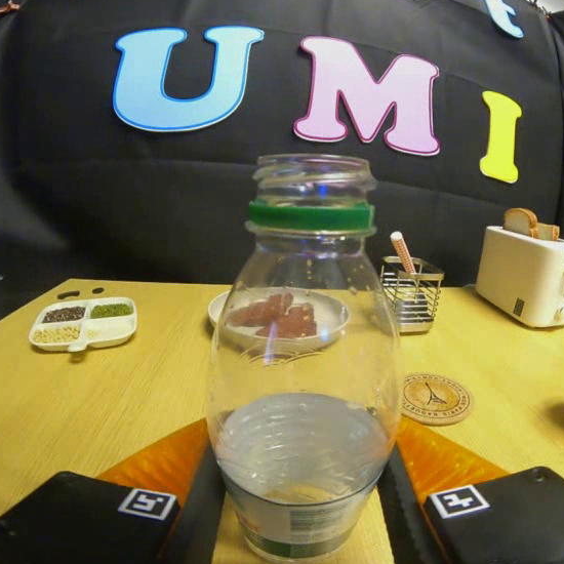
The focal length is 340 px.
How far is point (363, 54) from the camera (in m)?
0.580
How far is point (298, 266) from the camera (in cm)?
8.5
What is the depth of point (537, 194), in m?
0.844
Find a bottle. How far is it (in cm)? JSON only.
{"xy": [305, 386], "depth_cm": 8.2}
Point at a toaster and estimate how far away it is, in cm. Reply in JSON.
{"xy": [532, 268], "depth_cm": 47.4}
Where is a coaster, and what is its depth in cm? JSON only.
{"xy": [437, 399], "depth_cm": 28.1}
